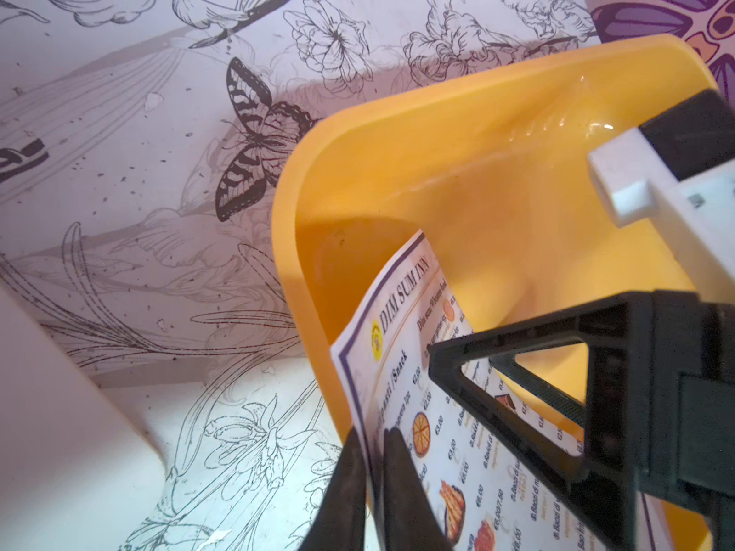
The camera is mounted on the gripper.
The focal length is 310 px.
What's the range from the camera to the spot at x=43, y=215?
0.15 m.
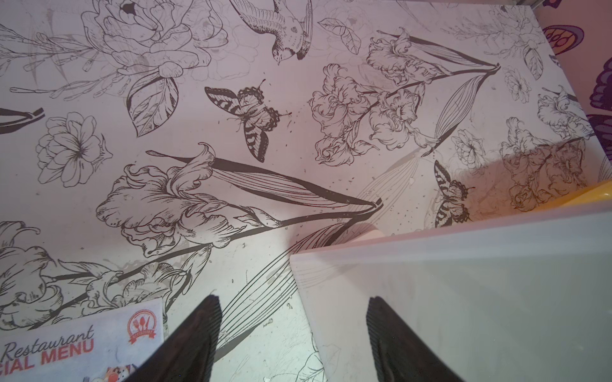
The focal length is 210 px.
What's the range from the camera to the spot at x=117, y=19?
0.23 m.
